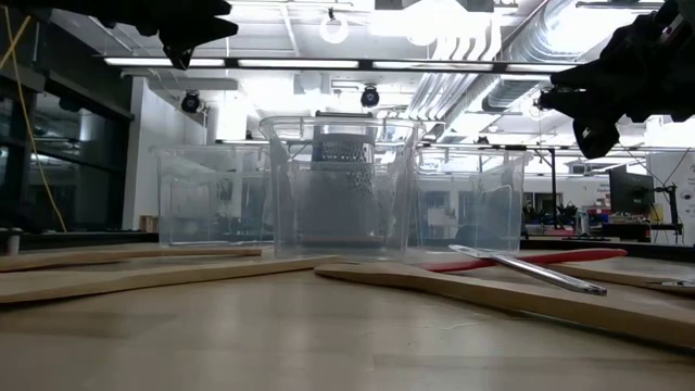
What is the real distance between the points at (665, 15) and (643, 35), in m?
0.054
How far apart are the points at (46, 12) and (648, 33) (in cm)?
65.5
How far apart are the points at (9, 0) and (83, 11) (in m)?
0.094
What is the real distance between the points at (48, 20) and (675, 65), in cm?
63.8
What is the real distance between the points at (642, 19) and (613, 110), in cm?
9.7
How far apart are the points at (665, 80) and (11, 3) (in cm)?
71.2
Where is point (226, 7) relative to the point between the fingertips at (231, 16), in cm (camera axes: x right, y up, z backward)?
0.1, 0.1, 1.9
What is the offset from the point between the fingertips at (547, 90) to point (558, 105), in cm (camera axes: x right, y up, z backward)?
1.5, -1.6, -0.5
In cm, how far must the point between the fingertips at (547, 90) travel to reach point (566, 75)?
2.3
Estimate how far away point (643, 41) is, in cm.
38.4
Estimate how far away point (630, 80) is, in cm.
34.5
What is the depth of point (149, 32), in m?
0.402
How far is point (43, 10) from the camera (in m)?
0.386
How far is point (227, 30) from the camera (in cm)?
40.4
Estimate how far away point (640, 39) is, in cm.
38.7
